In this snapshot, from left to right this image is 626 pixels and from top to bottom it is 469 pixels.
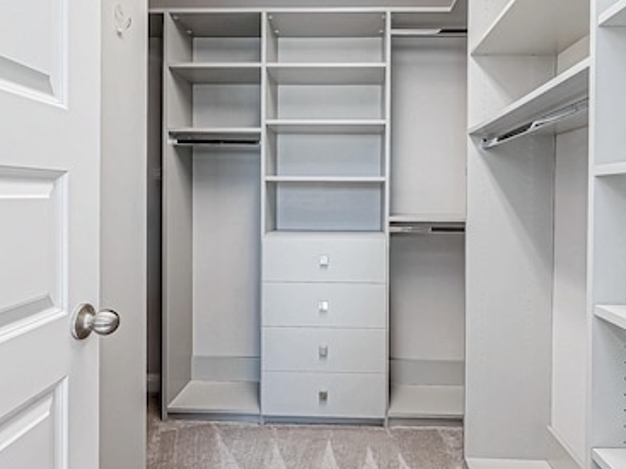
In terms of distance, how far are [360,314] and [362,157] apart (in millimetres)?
910

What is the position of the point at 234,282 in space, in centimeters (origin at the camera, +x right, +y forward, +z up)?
(-45, 337, -27)

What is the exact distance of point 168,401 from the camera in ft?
9.88

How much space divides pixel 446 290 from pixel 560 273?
0.97 metres

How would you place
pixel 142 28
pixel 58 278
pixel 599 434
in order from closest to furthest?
pixel 58 278 < pixel 599 434 < pixel 142 28

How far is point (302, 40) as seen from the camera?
3.18 metres

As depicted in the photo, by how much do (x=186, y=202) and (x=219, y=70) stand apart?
2.45 ft

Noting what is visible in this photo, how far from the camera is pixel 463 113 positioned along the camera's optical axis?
3.17 m

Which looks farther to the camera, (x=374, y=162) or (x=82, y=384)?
(x=374, y=162)

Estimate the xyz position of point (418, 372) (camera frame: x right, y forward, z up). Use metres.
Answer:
(0.60, 3.27, -0.77)

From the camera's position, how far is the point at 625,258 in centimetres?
117

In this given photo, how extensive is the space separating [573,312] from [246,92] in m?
2.06

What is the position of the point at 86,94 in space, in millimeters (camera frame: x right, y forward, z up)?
(-380, 973, 236)

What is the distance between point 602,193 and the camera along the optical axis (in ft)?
3.84

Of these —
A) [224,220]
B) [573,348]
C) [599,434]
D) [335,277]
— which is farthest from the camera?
[224,220]

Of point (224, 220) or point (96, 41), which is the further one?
point (224, 220)

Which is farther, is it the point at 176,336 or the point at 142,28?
the point at 176,336

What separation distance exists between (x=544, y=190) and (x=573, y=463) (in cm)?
105

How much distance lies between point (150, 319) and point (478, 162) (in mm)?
2093

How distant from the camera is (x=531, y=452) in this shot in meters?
2.45

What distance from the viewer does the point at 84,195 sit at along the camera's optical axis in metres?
0.97

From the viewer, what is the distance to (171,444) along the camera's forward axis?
273 cm

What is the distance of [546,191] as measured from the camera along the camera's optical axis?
2.35 metres
